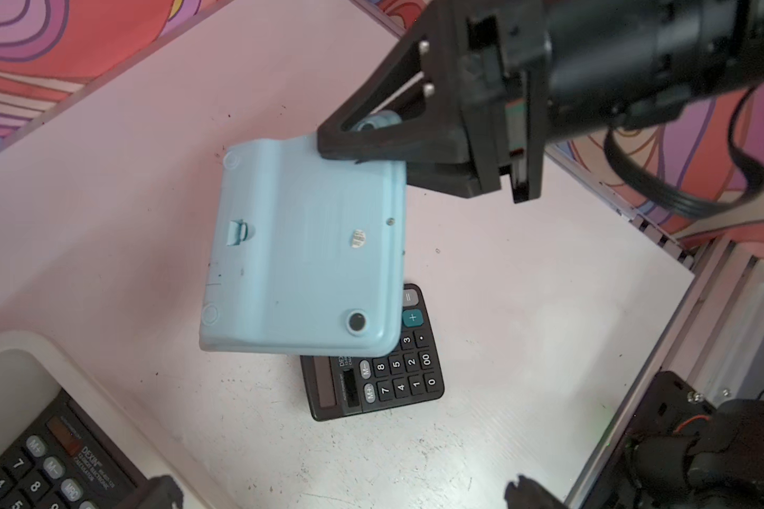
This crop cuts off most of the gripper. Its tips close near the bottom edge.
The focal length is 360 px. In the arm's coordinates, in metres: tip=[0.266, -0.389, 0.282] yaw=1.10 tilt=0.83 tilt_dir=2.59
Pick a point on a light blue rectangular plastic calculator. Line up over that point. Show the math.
Light blue rectangular plastic calculator: at (301, 250)
Going straight down, the gripper lands at: (316, 456)
Gap right in the image ≈ -0.014 m
Gap up in the image ≈ 0.097 m
Image right, in the arm's axes = (cos(yaw), sin(yaw)) = (cos(1.10), sin(1.10)) = (0.454, 0.891)
Image up, in the arm's axes = (-sin(yaw), cos(yaw)) = (-0.891, 0.454)
Move = gap right × image right + gap up × image up = -0.014 × (0.454, 0.891) + 0.097 × (-0.891, 0.454) = (-0.093, 0.032) m
Target = tip + move = (0.266, -0.389) + (-0.093, 0.032) = (0.173, -0.357) m
Length of the move = √((-0.093)² + 0.032²) = 0.098 m
Lined up already (within 0.02 m)? 0.098 ≥ 0.02, so no
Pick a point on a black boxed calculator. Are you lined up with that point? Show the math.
Black boxed calculator: at (31, 492)
Going straight down, the gripper lands at: (316, 456)
Gap right in the image ≈ -0.211 m
Gap up in the image ≈ -0.019 m
Image right, in the arm's axes = (cos(yaw), sin(yaw)) = (cos(1.10), sin(1.10)) = (0.454, 0.891)
Image up, in the arm's axes = (-sin(yaw), cos(yaw)) = (-0.891, 0.454)
Move = gap right × image right + gap up × image up = -0.211 × (0.454, 0.891) + (-0.019) × (-0.891, 0.454) = (-0.079, -0.197) m
Target = tip + move = (0.266, -0.389) + (-0.079, -0.197) = (0.187, -0.586) m
Length of the move = √((-0.079)² + (-0.197)²) = 0.212 m
Lined up (within 0.02 m)? 0.212 ≥ 0.02, so no
